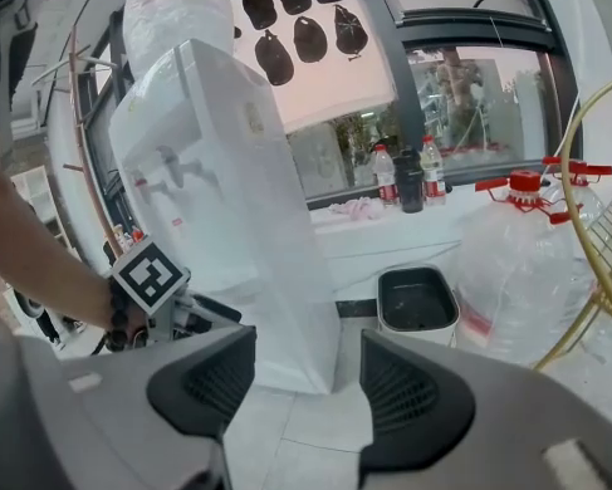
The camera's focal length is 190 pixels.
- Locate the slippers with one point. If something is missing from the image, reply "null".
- null
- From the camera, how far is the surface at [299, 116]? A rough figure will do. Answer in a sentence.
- The range from the camera to the surface at [299, 116] is 31 inches.
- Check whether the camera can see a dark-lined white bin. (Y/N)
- Y.
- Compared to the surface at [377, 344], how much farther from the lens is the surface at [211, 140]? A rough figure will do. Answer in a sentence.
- The difference in camera distance, the surface at [211, 140] minus the surface at [377, 344], is 6 inches.
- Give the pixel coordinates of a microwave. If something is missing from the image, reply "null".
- null
